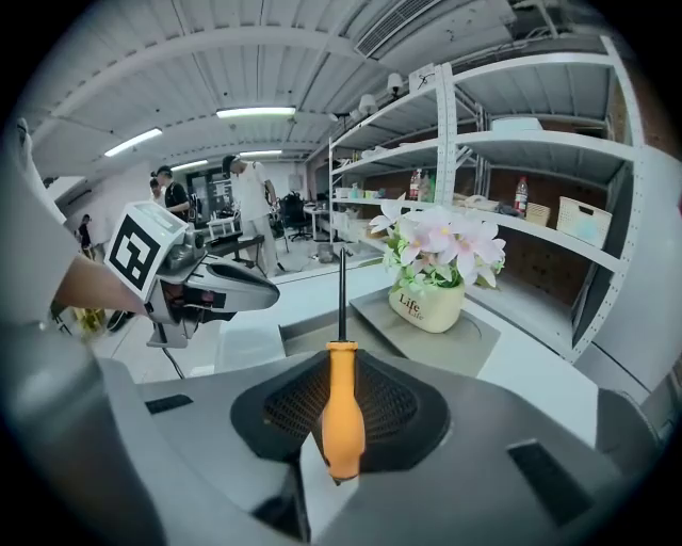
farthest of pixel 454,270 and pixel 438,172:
Pixel 438,172
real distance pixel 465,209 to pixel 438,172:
0.296 meters
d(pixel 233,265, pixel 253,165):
1.992 meters
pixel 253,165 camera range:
1.505 meters
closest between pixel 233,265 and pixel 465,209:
Pixel 233,265
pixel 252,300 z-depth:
0.164 meters
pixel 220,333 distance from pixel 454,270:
0.436 meters
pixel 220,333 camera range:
0.279 meters
